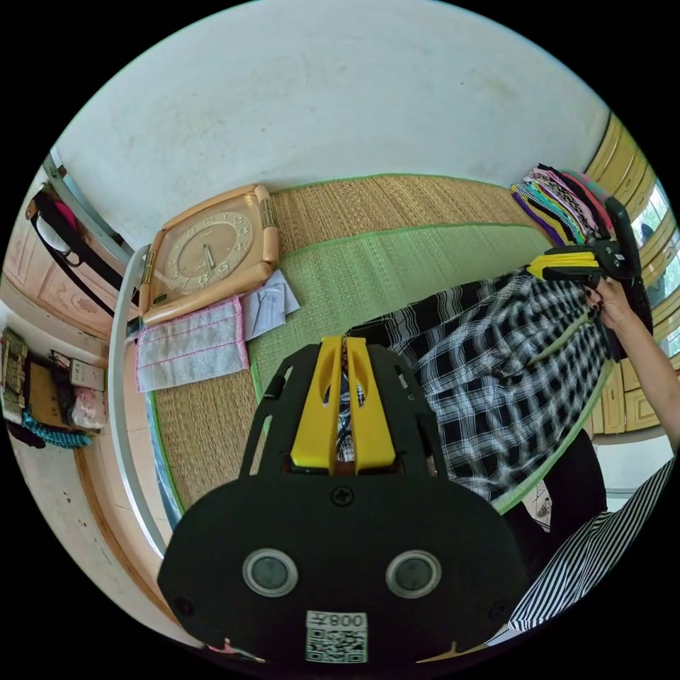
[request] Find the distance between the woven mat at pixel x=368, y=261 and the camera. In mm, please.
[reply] 371 millimeters
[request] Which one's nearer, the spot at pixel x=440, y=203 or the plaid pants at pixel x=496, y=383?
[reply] The plaid pants at pixel x=496, y=383
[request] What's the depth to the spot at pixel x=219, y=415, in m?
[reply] 0.288 meters
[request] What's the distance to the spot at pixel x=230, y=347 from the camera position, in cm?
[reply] 30.4 centimeters
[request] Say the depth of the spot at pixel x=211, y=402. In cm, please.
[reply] 29.3 centimeters
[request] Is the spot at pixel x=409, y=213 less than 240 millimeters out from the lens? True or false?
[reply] False
